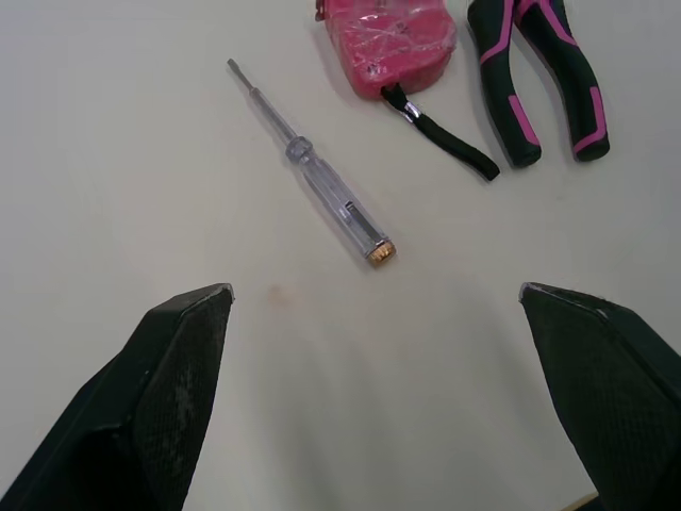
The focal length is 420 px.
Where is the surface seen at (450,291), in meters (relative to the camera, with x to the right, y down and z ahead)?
(0.047, 0.016, 0.183)

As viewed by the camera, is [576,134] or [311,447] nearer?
[311,447]

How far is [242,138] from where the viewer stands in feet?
0.694

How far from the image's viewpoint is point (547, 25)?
20.6 centimetres

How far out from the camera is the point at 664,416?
5.9cm

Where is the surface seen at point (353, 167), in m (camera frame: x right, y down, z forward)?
(0.005, -0.043, 0.204)

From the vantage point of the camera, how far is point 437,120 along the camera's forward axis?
0.688 ft

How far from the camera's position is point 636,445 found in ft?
0.208

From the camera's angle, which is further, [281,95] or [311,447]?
[281,95]

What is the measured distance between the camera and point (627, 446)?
65 mm

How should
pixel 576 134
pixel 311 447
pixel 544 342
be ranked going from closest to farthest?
pixel 544 342
pixel 311 447
pixel 576 134

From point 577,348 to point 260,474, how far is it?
0.424 feet

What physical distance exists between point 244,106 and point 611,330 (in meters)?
0.199

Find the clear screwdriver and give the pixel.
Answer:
(314, 185)

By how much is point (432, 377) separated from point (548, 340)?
0.285 ft

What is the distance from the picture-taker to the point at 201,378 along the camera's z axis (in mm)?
79

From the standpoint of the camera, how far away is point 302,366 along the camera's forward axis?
0.174m

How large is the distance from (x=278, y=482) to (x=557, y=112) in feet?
0.695
